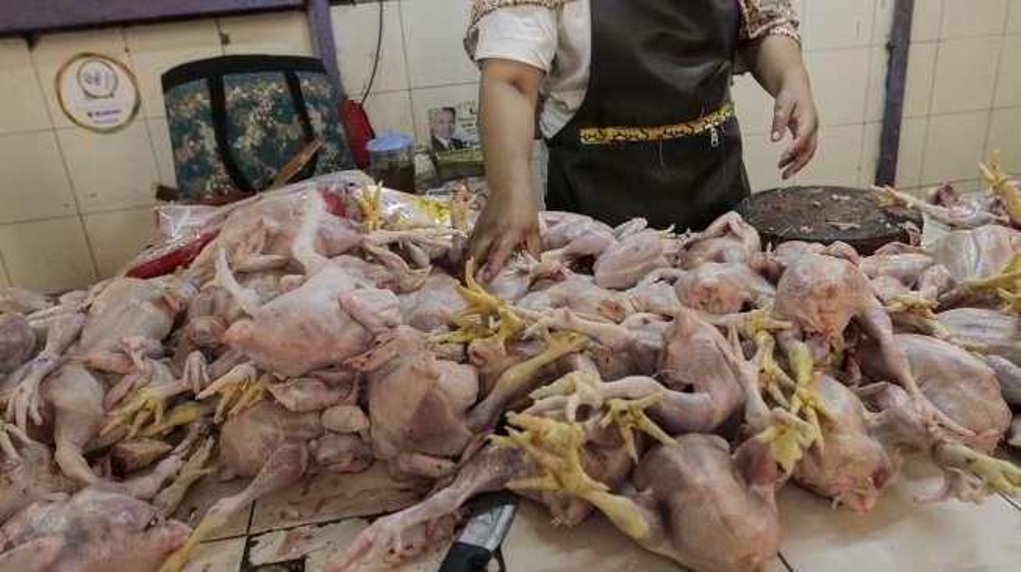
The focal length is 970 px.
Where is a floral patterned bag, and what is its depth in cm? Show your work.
Pixel: (250, 122)
Endpoints: (171, 130), (338, 114)
Apparent size = √((338 - 171)² + (130 - 114)²) = 168 px
Real size ≈ 40.5 cm
Depth = focal length × real size / apparent size = 970 × 40.5 / 168 = 233.8 cm
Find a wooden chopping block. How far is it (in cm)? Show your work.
Pixel: (827, 218)
Endpoints: (737, 208), (921, 225)
Apparent size = √((921 - 737)² + (225 - 208)²) = 185 px
Real size ≈ 32.0 cm
Depth = focal length × real size / apparent size = 970 × 32.0 / 185 = 167.8 cm
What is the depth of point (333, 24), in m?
2.65
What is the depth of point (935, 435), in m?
1.15
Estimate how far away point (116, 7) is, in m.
2.46
